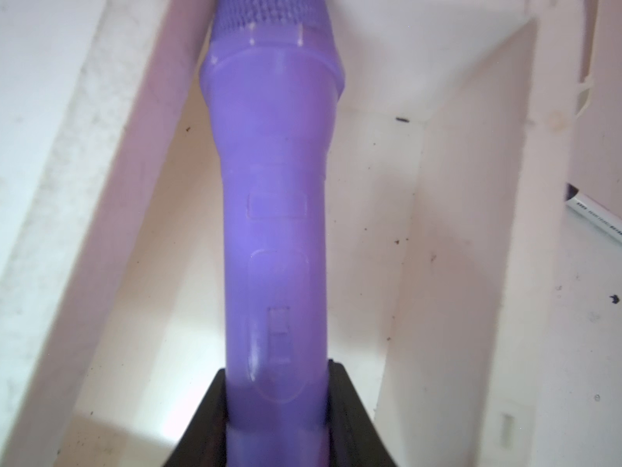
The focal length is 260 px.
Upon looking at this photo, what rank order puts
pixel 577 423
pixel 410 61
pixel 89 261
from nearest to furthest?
1. pixel 89 261
2. pixel 410 61
3. pixel 577 423

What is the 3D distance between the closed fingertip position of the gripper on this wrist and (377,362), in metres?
0.069

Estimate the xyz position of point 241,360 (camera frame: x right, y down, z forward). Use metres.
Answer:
(-0.019, 0.032, 0.069)

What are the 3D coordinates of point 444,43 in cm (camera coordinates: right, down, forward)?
(4.8, -6.5, 10.3)

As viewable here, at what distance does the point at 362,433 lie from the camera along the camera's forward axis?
6.8cm

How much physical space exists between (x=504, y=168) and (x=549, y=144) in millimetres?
11

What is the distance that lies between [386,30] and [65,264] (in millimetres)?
122

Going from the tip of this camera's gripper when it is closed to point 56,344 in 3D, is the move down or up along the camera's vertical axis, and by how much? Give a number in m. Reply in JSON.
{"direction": "up", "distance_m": 0.026}

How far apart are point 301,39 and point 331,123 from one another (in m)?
0.022

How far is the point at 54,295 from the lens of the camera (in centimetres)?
5.2

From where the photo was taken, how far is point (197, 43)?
7.7 centimetres

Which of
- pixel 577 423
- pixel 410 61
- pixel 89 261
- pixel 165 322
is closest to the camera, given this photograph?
pixel 89 261

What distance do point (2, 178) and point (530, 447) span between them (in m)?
0.164

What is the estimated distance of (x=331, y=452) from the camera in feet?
0.261

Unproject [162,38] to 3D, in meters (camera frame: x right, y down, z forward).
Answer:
(-0.039, -0.048, 0.064)

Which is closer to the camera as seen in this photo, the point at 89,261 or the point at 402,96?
the point at 89,261

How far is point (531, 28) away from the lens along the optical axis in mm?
93

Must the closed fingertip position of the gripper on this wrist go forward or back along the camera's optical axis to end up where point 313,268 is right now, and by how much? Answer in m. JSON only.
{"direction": "back", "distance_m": 0.019}

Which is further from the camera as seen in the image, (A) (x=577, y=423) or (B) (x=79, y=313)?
(A) (x=577, y=423)

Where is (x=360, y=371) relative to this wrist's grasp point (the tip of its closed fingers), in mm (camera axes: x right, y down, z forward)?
(37, 17, 48)

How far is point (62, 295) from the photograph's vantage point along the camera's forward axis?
5.3cm

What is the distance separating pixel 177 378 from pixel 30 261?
10.4 centimetres

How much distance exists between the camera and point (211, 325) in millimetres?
135

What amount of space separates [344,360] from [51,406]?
12.0 cm

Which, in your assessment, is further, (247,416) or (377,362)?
(377,362)

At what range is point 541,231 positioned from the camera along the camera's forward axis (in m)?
0.087

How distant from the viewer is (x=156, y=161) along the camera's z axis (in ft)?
0.239
